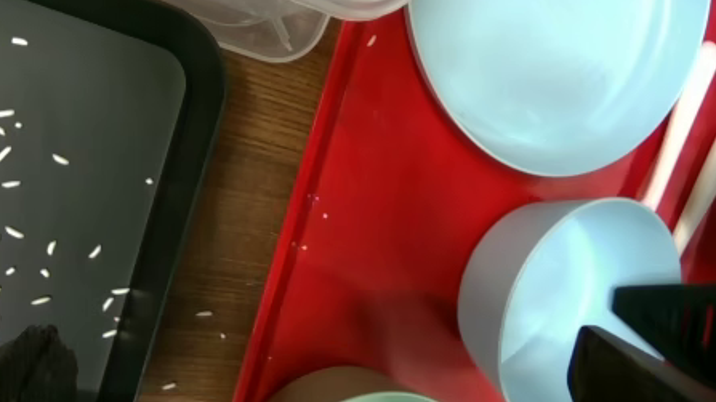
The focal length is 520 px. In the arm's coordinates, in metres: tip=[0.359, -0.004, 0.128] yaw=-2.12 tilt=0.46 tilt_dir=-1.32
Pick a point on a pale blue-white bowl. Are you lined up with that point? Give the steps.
Pale blue-white bowl: at (558, 10)
Spot straight below the gripper: (215, 207)
Offset right in the image: about 0.178 m
Offset up in the image: about 0.095 m
Image right, in the arm's axes = (cos(yaw), sin(yaw)) = (cos(-2.12), sin(-2.12)) = (-0.522, -0.853)
Image up, in the arm's axes = (-sin(yaw), cos(yaw)) = (0.853, -0.522)
Move = offset right * image right + offset up * image up = 0.178 * (-0.522, -0.853) + 0.095 * (0.853, -0.522) = (-0.012, -0.201) m
New position = tip + move = (0.359, -0.004) + (-0.012, -0.201) = (0.347, -0.205) m
Distance to move = sqrt((-0.012)^2 + (-0.201)^2) = 0.201 m
Lined up (within 0.02 m)? 0.201 >= 0.02, so no
